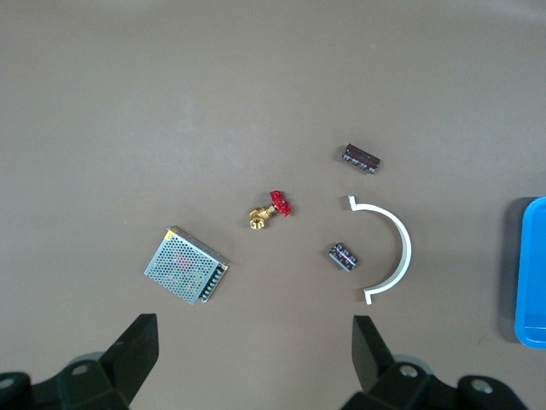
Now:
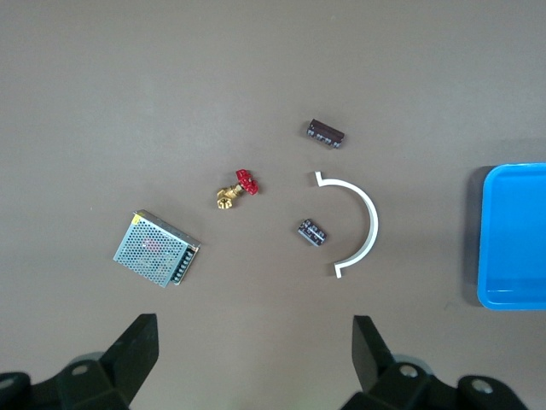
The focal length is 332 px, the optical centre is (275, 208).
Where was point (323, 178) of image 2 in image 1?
[357, 202]
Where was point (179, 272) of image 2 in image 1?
[207, 289]
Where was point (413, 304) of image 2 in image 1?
[445, 336]
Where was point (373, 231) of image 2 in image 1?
[405, 258]
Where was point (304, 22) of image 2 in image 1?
[344, 49]
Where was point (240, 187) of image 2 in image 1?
[273, 208]
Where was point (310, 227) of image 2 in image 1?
[341, 251]
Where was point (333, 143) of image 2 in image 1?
[369, 168]
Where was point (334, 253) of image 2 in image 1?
[365, 278]
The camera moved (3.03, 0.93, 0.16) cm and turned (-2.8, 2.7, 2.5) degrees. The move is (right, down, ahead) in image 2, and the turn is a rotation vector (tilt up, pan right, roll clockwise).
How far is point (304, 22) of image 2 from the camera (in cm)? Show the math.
Match in image 1: (344, 49)
Lens distortion: small
Without the rotation = (344, 49) rotated by (2.8, -2.7, -2.5) degrees = (322, 27)
Disparity in x = 322 - 304 = 18 px
Pixels from centre = 322 - 275 = 47 px
Depth = (focal length × move right - pixels from centre × move ahead) / disparity = (332 × 3.03 - 47 × 0.16) / 18 = (1005.96 - 7.52) / 18 = 998.44 / 18 = 55.5 cm
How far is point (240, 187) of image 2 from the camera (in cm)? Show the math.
Match in image 1: (273, 208)
Lens distortion: small
Without the rotation = (273, 208) rotated by (2.8, -2.7, -2.5) degrees = (257, 192)
Disparity in x = 257 - 240 = 17 px
Pixels from centre = 257 - 275 = -18 px
Depth = (focal length × move right - pixels from centre × move ahead) / disparity = (332 × 3.03 - (-18) × 0.16) / 17 = (1005.96 - (-2.88)) / 17 = 1008.84 / 17 = 59.3 cm
